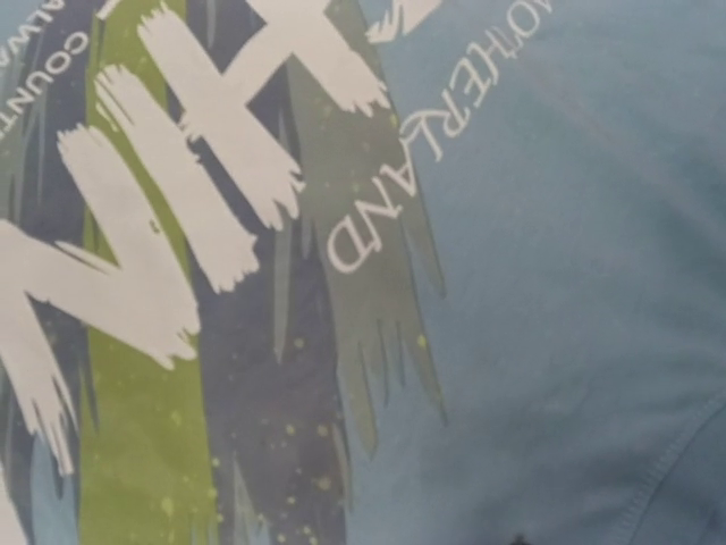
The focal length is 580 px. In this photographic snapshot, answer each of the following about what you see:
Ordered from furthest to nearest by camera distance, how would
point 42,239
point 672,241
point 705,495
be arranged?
point 42,239 → point 672,241 → point 705,495

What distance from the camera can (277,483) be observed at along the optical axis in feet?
0.532

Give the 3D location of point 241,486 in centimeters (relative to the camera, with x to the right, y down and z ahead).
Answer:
(-3.4, 6.3, 16.3)

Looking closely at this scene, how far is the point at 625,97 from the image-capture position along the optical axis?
188 millimetres

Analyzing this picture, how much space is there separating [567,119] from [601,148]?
0.015 m

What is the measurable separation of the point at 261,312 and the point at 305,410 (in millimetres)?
33

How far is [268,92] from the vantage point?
0.669ft

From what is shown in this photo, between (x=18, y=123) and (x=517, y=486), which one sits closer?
(x=517, y=486)

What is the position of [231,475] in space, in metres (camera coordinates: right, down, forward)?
(-0.037, 0.060, 0.164)

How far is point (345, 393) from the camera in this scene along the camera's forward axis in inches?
6.62

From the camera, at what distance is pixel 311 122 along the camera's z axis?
0.649ft

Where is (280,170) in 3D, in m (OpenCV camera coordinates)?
(-0.026, -0.034, 0.193)

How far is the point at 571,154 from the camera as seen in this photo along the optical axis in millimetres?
183

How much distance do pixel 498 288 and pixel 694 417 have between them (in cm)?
7.1

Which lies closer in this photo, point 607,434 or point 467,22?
point 607,434

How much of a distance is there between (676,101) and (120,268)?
20.3cm

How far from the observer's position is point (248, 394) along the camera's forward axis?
6.74 inches

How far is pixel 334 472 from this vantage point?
0.530ft

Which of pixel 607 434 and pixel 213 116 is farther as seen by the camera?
pixel 213 116

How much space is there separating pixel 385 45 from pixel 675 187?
113 mm

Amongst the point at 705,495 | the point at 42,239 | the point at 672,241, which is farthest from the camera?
the point at 42,239

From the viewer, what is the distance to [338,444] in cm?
16.4

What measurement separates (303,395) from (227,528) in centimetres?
4.6
